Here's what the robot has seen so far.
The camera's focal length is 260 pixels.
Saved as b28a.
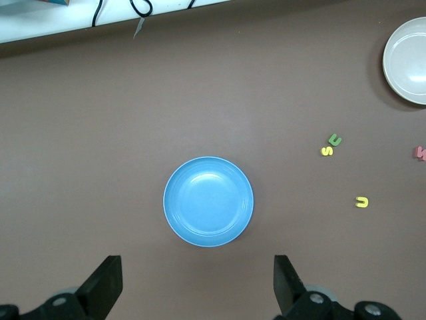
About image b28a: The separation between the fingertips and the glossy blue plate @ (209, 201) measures 418 mm.
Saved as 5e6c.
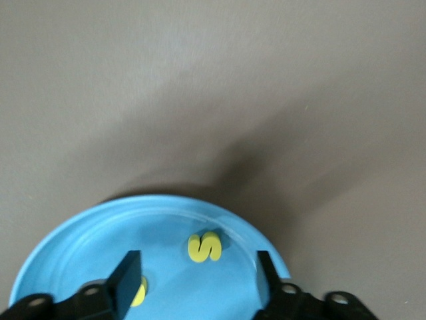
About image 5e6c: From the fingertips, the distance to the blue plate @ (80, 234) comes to 82 mm.
